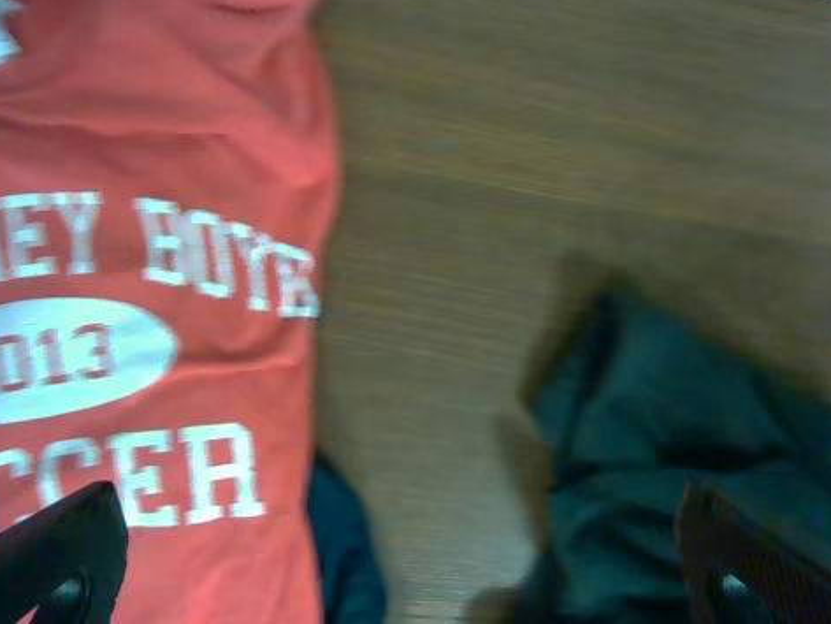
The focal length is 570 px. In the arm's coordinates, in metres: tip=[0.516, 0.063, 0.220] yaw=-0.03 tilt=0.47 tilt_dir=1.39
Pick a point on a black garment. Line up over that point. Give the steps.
Black garment: pixel (661, 413)
Where the gripper would land: (371, 371)
Offset right in the image ≈ 0.168 m
Offset up in the image ≈ -0.025 m
Image right, in the arm's axes = (cos(yaw), sin(yaw)) = (cos(-0.03), sin(-0.03)) = (1.000, -0.030)
Image up, in the arm's axes = (-sin(yaw), cos(yaw)) = (0.030, 1.000)
Move = offset right × image right + offset up × image up = 0.168 × (1.000, -0.030) + (-0.025) × (0.030, 1.000) = (0.167, -0.030) m
New position = tip + move = (0.516, 0.063) + (0.167, -0.030) = (0.683, 0.033) m
Distance to move = √(0.167² + (-0.030)²) = 0.170 m
Lined up already (within 0.02 m)? 0.170 ≥ 0.02, so no
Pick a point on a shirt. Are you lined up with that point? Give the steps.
Shirt: pixel (88, 185)
Where the gripper would land: (371, 371)
Offset right in the image ≈ -0.141 m
Offset up in the image ≈ 0.094 m
Image right, in the arm's axes = (cos(yaw), sin(yaw)) = (cos(-0.03), sin(-0.03)) = (1.000, -0.030)
Image up, in the arm's axes = (-sin(yaw), cos(yaw)) = (0.030, 1.000)
Move = offset right × image right + offset up × image up = -0.141 × (1.000, -0.030) + 0.094 × (0.030, 1.000) = (-0.138, 0.098) m
New position = tip + move = (0.516, 0.063) + (-0.138, 0.098) = (0.378, 0.161) m
Distance to move = √((-0.138)² + 0.098²) = 0.169 m
Lined up (within 0.02 m)? 0.169 ≥ 0.02, so no
